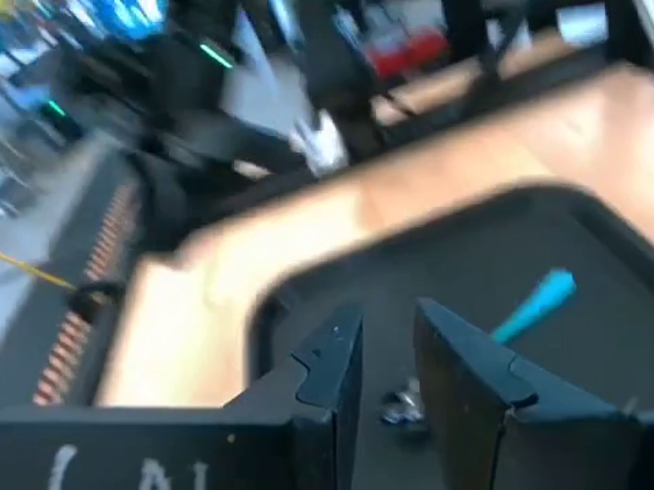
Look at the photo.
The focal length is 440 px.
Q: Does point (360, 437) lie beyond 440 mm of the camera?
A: no
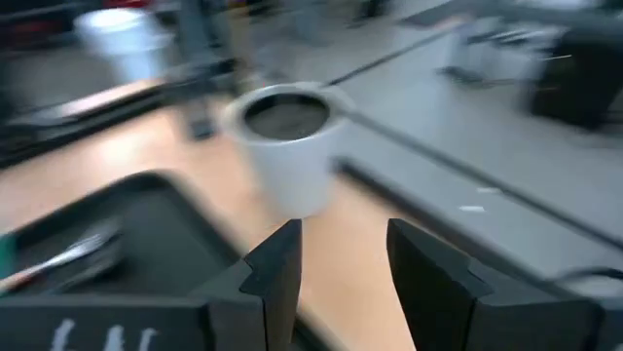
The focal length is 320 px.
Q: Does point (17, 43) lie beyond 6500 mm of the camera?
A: no
